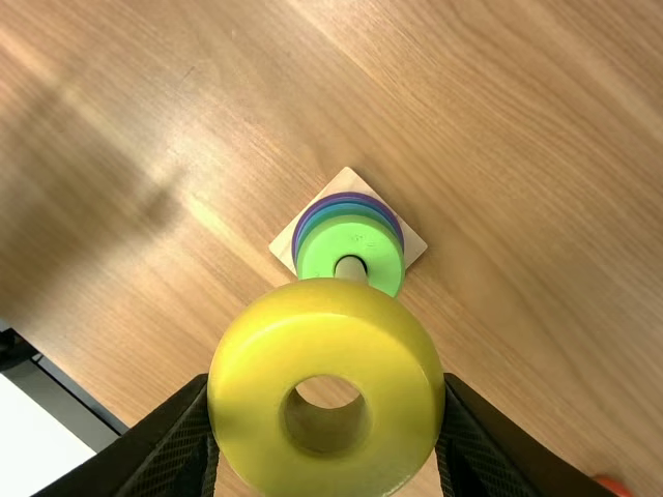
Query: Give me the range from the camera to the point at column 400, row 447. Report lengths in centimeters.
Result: 7.7 cm
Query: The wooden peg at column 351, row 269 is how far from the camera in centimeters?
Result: 18.2 cm
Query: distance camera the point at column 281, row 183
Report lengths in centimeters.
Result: 30.9 cm
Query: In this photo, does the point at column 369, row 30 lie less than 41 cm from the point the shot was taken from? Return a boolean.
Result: true
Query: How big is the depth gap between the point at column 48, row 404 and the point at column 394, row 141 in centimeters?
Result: 4.9 cm
